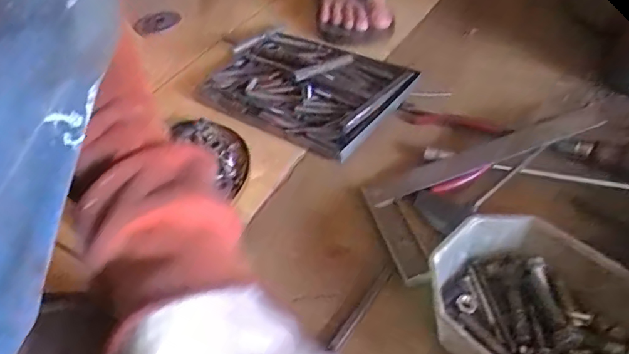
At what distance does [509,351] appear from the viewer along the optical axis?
369 mm

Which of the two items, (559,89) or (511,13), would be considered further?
(511,13)

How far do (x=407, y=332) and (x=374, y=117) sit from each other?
24.1cm

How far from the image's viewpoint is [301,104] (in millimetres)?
580

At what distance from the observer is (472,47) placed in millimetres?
603

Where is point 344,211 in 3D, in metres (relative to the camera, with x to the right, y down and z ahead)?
(0.030, 0.034, 0.488)

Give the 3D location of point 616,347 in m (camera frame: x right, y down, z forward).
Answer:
(0.215, 0.121, 0.354)

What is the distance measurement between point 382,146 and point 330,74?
13.1cm

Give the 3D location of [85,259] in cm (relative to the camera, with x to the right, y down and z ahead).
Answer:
(-11.4, 4.1, 24.9)

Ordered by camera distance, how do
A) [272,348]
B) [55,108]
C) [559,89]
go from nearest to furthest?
[55,108] < [272,348] < [559,89]

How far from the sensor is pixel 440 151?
19.88 inches

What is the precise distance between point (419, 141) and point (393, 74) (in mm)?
108

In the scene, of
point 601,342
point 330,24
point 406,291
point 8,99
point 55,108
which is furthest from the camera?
point 330,24

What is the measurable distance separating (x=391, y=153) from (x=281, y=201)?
12.6cm

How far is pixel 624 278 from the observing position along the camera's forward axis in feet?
1.188

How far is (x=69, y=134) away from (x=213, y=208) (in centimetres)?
8.6

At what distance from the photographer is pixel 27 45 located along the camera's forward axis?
0.145 metres

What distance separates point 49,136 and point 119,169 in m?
0.059

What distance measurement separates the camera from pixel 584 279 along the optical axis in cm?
38.0

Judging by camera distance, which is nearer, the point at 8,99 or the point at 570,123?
the point at 8,99

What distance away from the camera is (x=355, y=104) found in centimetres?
56.7

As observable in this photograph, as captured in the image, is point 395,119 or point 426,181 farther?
point 395,119

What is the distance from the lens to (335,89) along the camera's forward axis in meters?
0.592
